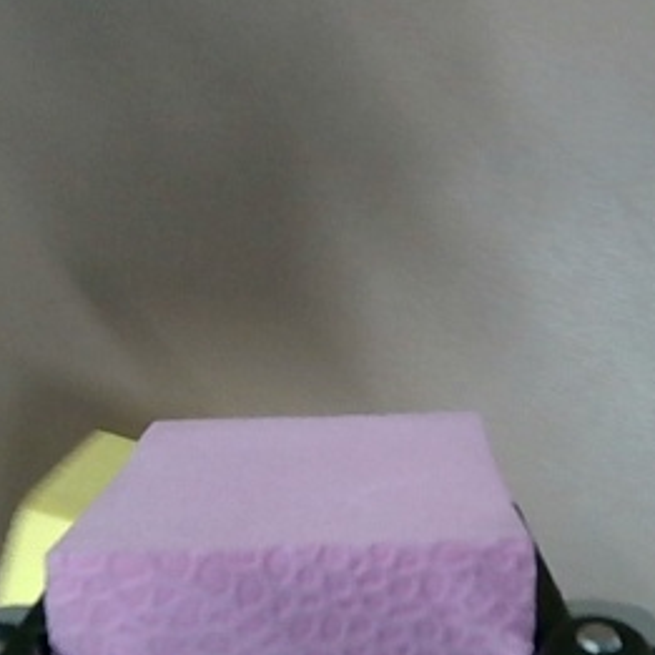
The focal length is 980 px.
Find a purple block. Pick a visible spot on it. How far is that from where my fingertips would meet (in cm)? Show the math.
Where the fingertips would meet: at (312, 538), depth: about 16.4 cm
Purple block: at (289, 601), depth: about 11.4 cm
Ahead = object depth - fingertip depth = 11.4 - 16.4 = -5.0 cm
Right of the fingertips: about 0.1 cm
Down from the fingertips: about -1.1 cm
Straight-line distance = sqrt(ahead^2 + right^2 + down^2) = sqrt((-5.0)^2 + 0.1^2 + (-1.1)^2) = 5.1 cm
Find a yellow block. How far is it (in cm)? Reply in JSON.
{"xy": [23, 558], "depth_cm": 24.3}
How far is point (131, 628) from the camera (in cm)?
11.4
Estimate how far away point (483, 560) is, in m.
0.115
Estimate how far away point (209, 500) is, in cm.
13.0
